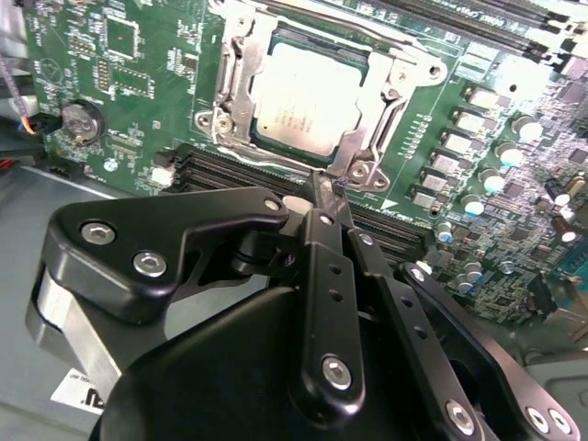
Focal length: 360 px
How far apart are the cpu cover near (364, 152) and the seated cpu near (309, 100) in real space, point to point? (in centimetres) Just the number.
3.5
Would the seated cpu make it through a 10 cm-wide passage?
Yes.
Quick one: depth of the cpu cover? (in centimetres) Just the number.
17.0
